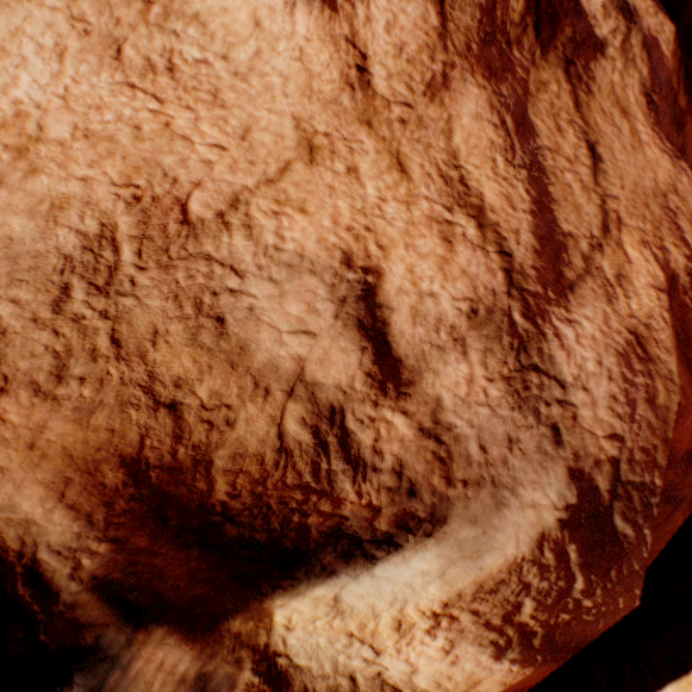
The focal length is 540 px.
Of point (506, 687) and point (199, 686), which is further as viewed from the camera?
point (506, 687)

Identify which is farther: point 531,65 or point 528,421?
point 531,65

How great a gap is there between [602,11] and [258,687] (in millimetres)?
4203

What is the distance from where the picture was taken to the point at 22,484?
161 cm

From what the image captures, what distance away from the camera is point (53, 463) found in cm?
160

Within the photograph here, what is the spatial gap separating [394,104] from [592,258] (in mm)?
1179

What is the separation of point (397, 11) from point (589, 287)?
62.2 inches

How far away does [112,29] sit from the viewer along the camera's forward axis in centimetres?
218

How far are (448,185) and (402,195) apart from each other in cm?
27

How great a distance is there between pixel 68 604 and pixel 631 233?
116 inches

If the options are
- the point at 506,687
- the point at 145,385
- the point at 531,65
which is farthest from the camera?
the point at 531,65

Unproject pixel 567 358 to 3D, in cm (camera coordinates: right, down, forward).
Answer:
(90, 5, 218)

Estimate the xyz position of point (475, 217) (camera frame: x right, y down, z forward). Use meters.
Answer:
(0.56, -0.56, 2.31)

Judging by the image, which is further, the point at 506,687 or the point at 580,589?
the point at 506,687

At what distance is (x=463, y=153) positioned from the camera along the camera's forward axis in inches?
97.9

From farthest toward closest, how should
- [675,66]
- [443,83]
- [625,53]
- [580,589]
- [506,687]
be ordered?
[675,66] → [625,53] → [443,83] → [506,687] → [580,589]

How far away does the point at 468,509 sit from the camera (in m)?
1.91

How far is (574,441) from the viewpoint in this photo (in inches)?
82.9

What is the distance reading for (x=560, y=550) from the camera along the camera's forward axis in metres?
2.01

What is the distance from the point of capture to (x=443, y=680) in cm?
217

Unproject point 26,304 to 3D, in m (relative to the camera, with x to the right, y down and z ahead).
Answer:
(-0.95, -0.13, 1.63)

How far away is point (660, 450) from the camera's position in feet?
7.48

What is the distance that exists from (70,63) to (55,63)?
2.0 inches
